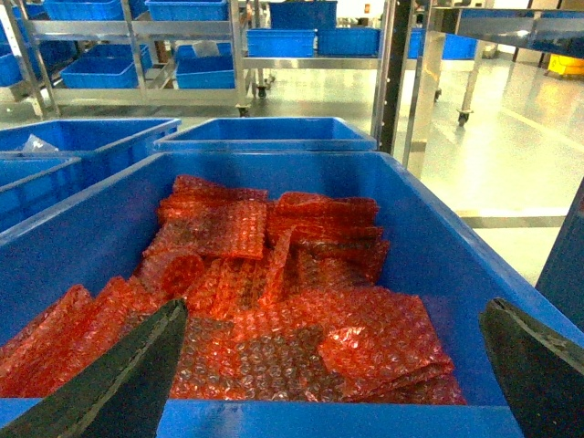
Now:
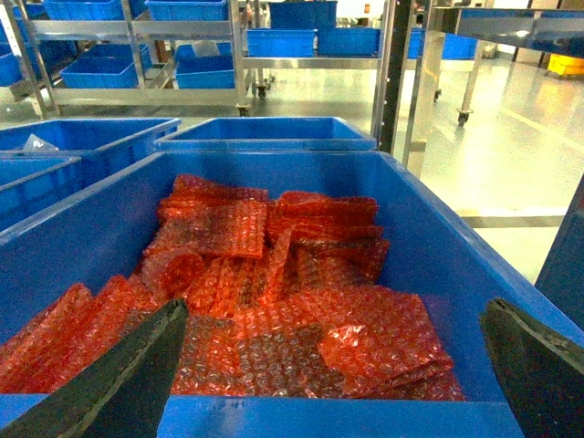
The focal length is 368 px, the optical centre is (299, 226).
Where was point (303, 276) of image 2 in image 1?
[303, 277]
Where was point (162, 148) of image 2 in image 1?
[162, 148]
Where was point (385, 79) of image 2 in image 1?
[385, 79]
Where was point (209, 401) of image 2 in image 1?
[208, 405]
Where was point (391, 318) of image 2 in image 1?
[391, 320]
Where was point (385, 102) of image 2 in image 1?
[385, 102]
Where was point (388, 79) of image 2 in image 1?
[388, 79]
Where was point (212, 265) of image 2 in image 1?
[211, 267]
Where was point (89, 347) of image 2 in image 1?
[88, 349]
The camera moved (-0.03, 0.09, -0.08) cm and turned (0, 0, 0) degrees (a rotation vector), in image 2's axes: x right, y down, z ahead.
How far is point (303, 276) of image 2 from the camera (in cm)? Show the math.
In image 1: (303, 277)
Lens distortion: small
Without the rotation = (303, 277) rotated by (0, 0, 0) degrees = (303, 277)
Parallax in y = 277 − 276 = 1 px, too small to triangulate
Estimated depth ≈ 39.1 cm
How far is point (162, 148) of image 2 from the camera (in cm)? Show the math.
In image 1: (162, 148)
Lens distortion: small
Without the rotation = (162, 148) rotated by (0, 0, 0) degrees = (162, 148)
Parallax in x = 162 − 162 = 0 px, too small to triangulate
Estimated depth ≈ 56.2 cm
